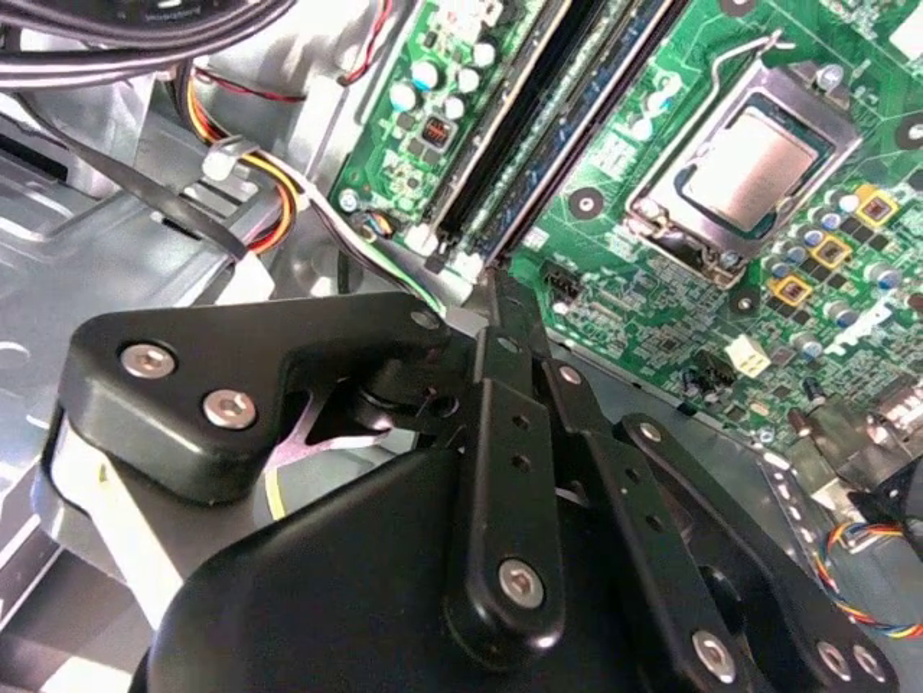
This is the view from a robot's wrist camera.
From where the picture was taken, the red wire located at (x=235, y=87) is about 20 cm away.
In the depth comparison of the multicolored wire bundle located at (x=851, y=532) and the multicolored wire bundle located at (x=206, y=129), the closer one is the multicolored wire bundle located at (x=206, y=129).
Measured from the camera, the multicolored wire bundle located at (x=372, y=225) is 21 cm away.
